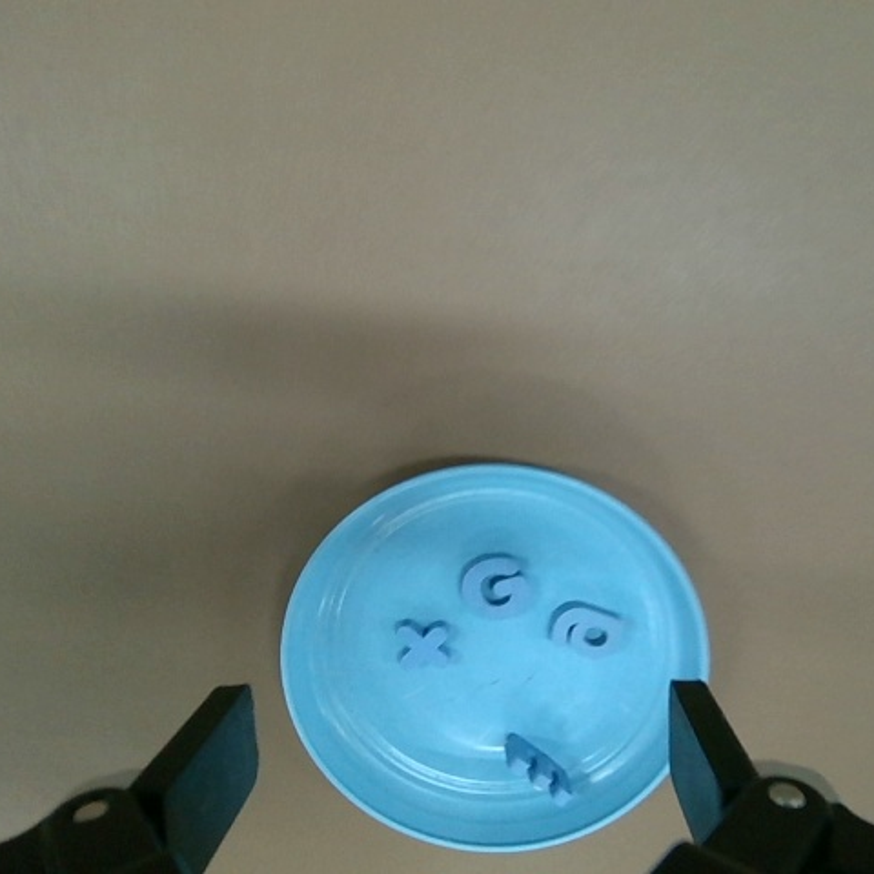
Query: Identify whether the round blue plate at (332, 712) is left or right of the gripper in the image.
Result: left
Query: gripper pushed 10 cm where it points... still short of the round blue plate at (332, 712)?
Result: yep
